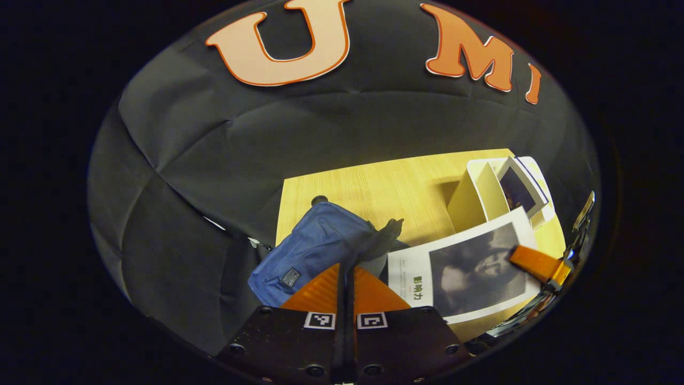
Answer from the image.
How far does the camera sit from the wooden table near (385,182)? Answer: 572 mm
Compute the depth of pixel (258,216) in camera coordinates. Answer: 674 mm
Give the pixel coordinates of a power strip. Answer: not in this picture
